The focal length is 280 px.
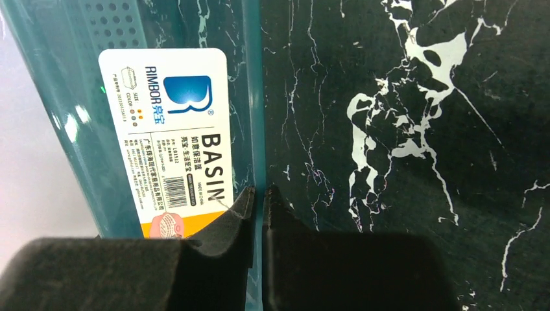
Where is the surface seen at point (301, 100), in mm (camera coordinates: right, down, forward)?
(19, -43, 208)

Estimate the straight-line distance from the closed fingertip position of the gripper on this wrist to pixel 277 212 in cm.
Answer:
4.7

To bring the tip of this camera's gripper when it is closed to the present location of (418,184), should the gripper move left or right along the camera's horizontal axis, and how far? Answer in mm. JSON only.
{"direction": "right", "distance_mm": 89}

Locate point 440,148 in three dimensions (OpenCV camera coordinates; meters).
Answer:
(0.085, -0.005, 0.144)

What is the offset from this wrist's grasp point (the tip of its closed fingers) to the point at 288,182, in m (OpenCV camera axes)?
(0.020, 0.004, 0.106)

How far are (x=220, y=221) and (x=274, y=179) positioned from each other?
0.587 feet

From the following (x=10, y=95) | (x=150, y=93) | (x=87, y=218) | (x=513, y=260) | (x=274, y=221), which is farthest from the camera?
(x=87, y=218)

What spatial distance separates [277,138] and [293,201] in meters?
0.061

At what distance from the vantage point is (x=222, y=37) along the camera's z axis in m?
0.254

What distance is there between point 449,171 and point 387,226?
0.060 m

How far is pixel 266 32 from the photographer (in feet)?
0.688

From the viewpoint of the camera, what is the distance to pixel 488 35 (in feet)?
0.373

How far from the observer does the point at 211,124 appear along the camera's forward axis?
0.128 m

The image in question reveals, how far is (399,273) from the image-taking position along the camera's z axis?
1.21 inches

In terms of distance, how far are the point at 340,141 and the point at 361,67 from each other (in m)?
0.052

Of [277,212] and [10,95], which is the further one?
[10,95]

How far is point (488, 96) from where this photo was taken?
121mm

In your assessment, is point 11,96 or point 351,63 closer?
point 351,63

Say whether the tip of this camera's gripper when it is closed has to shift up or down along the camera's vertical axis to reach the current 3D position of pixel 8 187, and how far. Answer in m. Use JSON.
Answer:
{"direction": "down", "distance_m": 0.039}

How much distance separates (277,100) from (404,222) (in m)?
0.128

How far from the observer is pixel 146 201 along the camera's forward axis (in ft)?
0.469

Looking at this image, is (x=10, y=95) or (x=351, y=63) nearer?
(x=351, y=63)

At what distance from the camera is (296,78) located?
20.4 centimetres

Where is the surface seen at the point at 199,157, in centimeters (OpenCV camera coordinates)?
(-3.7, 0.0, 13.6)

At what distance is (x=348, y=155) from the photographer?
19.2 cm

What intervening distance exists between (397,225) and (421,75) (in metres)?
0.095

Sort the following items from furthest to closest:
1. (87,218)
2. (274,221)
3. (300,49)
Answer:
1. (87,218)
2. (300,49)
3. (274,221)
